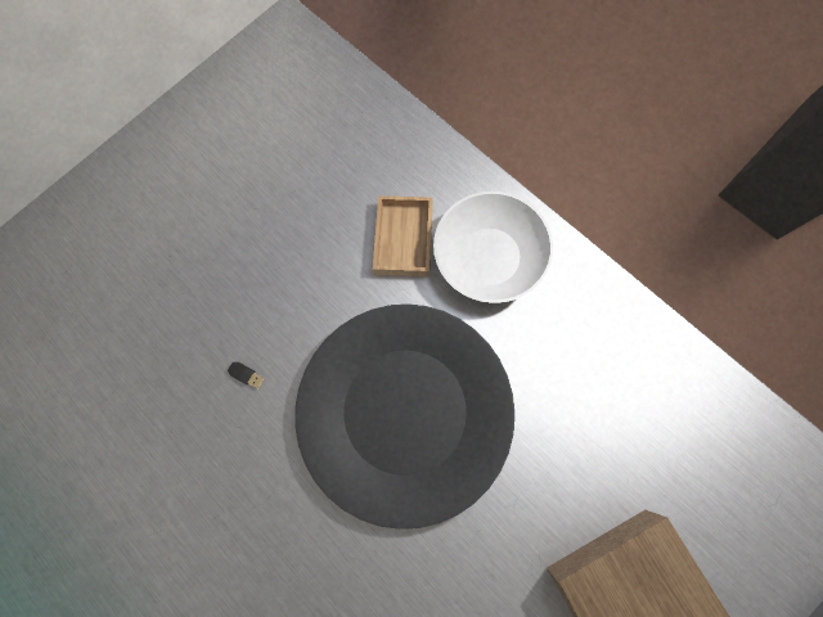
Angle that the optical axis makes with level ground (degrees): 75
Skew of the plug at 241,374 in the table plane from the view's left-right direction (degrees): 28
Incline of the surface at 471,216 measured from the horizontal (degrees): 49
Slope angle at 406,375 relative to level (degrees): 0
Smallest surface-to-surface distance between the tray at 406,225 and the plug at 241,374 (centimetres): 16
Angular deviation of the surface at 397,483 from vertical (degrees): 70
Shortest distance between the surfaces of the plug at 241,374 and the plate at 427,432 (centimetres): 5
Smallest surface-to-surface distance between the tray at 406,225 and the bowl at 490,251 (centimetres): 1
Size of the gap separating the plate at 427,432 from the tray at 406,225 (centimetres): 4
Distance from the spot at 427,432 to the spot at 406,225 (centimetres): 23
